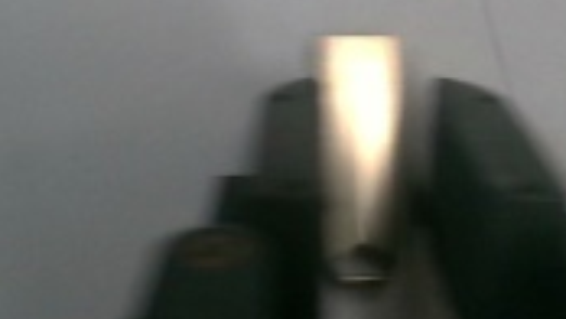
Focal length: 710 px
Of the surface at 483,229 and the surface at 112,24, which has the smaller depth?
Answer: The surface at 483,229
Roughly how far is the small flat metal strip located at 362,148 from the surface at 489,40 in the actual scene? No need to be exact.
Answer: 3 cm
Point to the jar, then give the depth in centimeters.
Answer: Not in the image
